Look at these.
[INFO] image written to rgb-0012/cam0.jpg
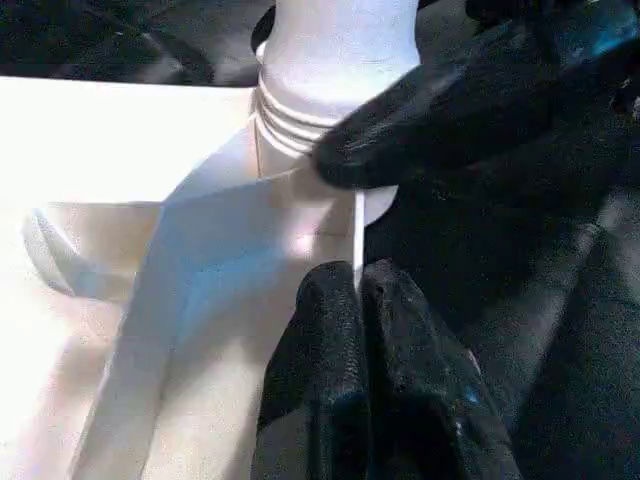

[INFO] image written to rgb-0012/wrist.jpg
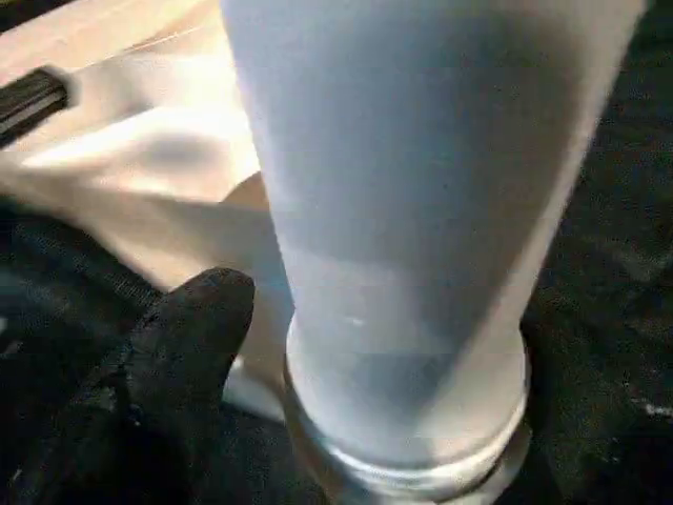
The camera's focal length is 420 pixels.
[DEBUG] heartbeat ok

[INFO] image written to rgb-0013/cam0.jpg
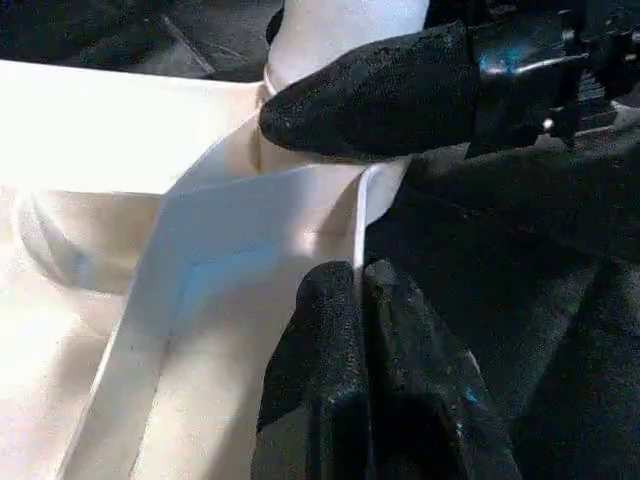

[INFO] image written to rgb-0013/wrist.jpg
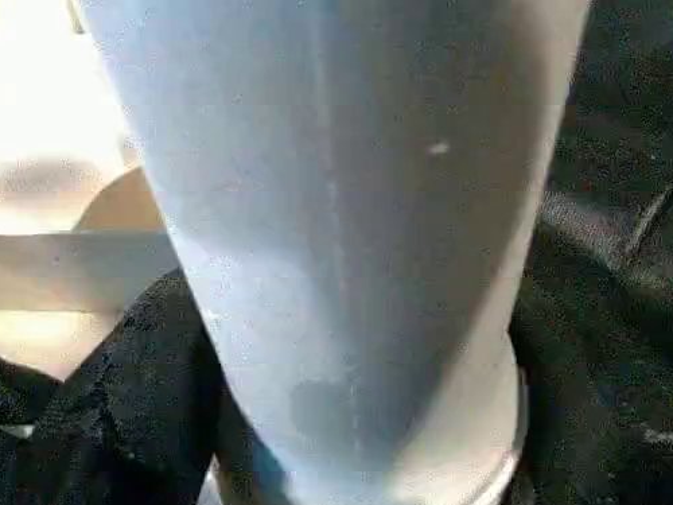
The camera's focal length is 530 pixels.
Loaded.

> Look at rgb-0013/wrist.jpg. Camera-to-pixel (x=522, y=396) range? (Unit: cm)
8.1
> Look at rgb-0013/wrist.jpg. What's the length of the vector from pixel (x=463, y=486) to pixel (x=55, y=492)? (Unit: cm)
5.4
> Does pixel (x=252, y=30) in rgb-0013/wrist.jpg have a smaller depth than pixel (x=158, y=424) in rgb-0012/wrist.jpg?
yes
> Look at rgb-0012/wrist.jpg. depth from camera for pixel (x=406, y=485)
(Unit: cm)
7.7
